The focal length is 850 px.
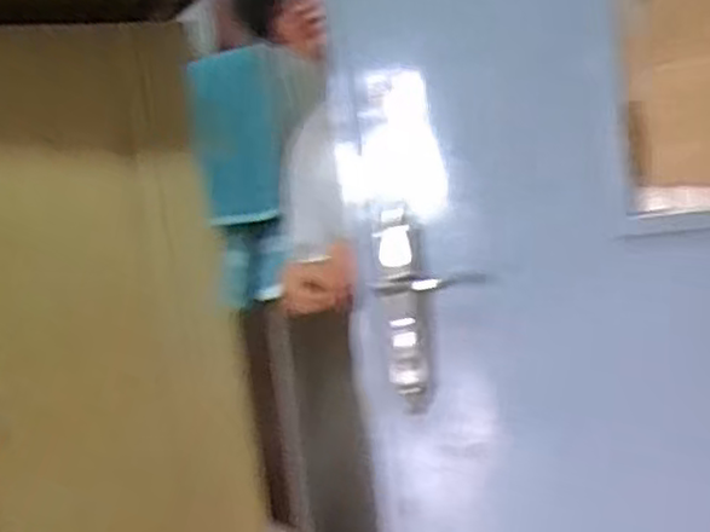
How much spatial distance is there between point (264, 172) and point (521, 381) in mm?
707

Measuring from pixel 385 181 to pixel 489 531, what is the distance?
0.941 meters

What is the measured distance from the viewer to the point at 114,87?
1772 millimetres

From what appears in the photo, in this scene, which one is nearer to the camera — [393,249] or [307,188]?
[393,249]

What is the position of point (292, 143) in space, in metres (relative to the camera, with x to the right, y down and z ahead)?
(-0.124, -0.241, 1.656)

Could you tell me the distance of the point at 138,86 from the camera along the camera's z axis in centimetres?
178.6

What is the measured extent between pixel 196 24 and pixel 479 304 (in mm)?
1243

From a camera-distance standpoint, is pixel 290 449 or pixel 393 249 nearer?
pixel 393 249

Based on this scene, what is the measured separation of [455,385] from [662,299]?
30.8 cm

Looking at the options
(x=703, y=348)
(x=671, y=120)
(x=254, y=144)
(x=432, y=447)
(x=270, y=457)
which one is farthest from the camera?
(x=270, y=457)

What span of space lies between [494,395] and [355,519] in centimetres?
91.1

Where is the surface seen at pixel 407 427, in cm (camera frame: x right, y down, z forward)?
(7.7, 24.1, 126.6)

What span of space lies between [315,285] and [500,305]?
1.066 feet

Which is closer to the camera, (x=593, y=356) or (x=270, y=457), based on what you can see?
(x=593, y=356)

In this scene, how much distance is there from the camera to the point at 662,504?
1222 millimetres

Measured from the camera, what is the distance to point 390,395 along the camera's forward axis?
50.03 inches

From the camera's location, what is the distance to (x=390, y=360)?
125.4 cm

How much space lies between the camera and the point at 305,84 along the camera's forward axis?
161.1 cm

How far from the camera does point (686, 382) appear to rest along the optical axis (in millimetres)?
1175

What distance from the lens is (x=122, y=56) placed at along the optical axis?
1.750m

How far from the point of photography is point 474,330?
47.46 inches

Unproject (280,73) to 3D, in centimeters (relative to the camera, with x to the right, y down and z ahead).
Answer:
(-14.4, -37.0, 161.7)

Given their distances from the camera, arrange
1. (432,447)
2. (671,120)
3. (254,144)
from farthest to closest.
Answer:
(254,144), (432,447), (671,120)
